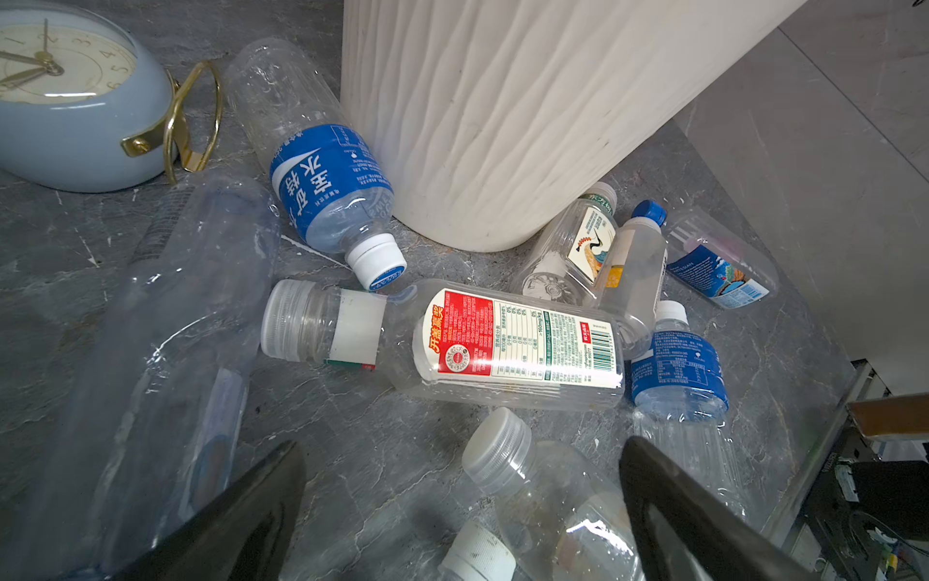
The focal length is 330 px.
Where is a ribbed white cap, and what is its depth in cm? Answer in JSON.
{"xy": [502, 448], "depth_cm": 16.9}
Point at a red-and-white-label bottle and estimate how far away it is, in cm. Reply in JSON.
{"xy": [502, 342], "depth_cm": 17.7}
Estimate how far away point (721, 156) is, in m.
0.66
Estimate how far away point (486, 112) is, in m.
0.17
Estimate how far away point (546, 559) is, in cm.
15.7
